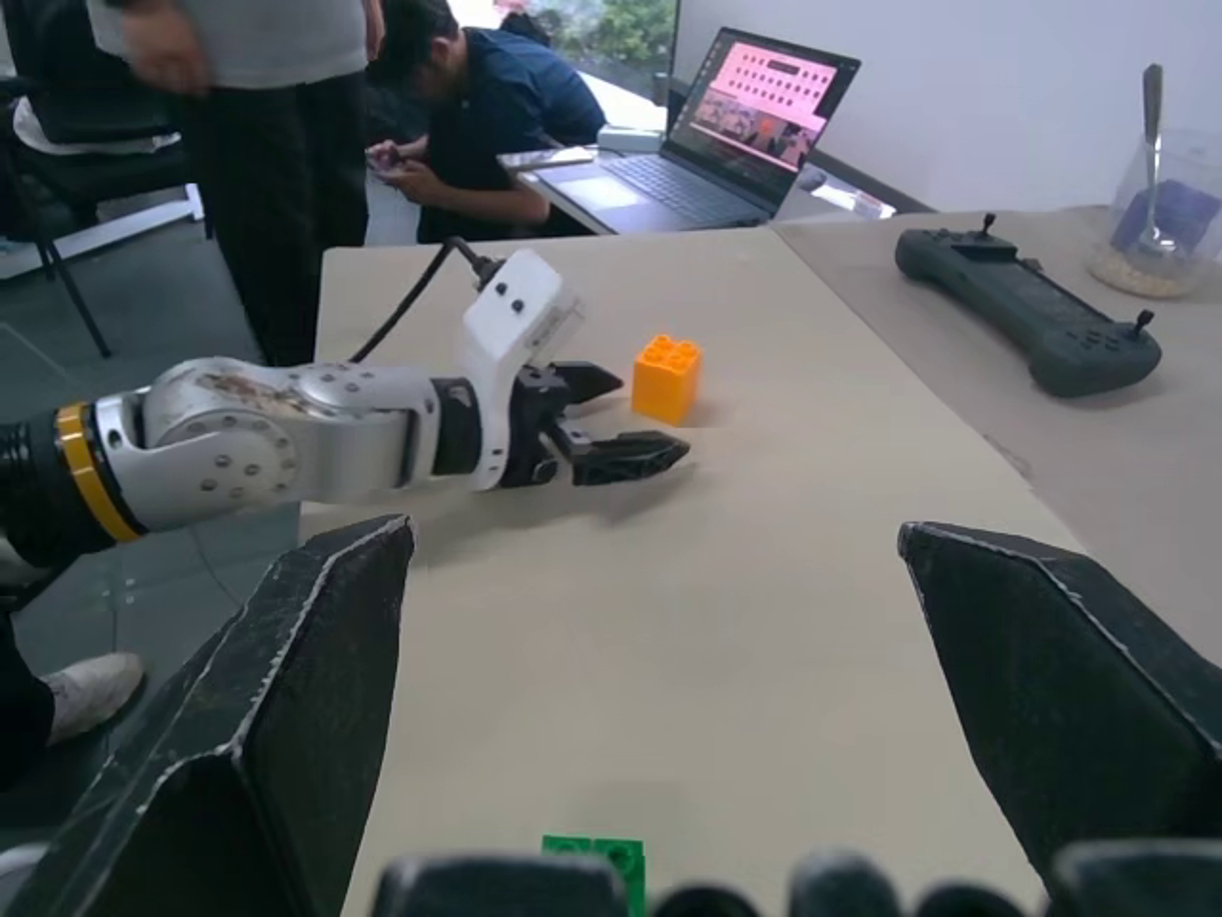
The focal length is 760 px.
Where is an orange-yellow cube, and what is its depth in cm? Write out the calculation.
Position in the image: (669, 363)
Edge pixels: (654, 418), (676, 343)
Size in the image = sqrt((676 - 654)**2 + (418 - 343)**2) = 78 px
Real size ~ 4.6 cm
Distance from the camera = focal length * real size / size in the image = 760 * 4.6 / 78 = 44.8 cm
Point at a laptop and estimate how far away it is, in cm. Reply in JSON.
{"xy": [766, 96], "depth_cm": 113.2}
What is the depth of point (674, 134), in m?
1.28
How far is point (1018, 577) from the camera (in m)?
0.08
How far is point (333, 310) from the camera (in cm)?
53.5
